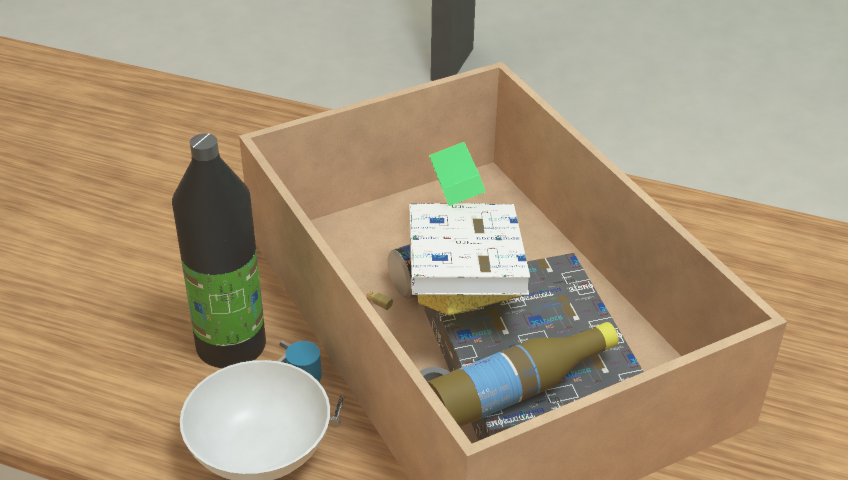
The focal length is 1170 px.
Prompt: For this image, determine the depth of the bottle at (219,258).
Response: 1.33 meters

Prompt: Are the camera and the bowl at (255,420) separated by more than 1.1 meters? Return a boolean.
Response: true

Prompt: Which object lies further away from the lens, the surface at (730,151) or the book at (466,250)?
Response: the surface at (730,151)

Prompt: Depth check: which is nearer the camera, the surface at (561,294) or the surface at (487,138)?
Response: the surface at (561,294)

